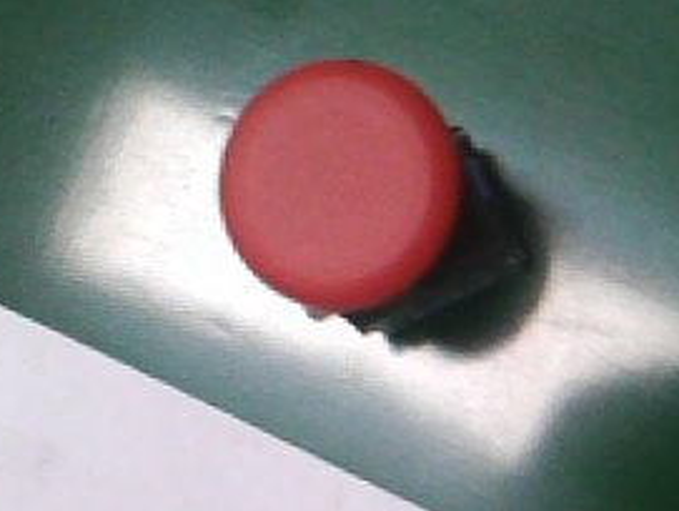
Compute the depth of point (x=660, y=96) in camera coordinates.
Answer:
The camera is 25.1 cm from point (x=660, y=96).
Say which is nearer to the lens: point (x=276, y=499) or point (x=632, y=241).
Answer:
Point (x=632, y=241), it seems.
point (x=645, y=464) vs point (x=126, y=71), which is further away
Answer:
Looks like point (x=126, y=71).
Find the distance between point (x=657, y=294) and point (x=645, y=464).
Answer:
Close to 3.4 cm.
How far away from the viewer does point (x=502, y=166) sit?
Answer:
It's 25.7 cm away.
What's the range from the camera to point (x=657, y=294)?
Answer:
24.7 cm.
Please give distance of point (x=126, y=71) from point (x=502, y=166).
Answer:
It comes to 8.8 cm.
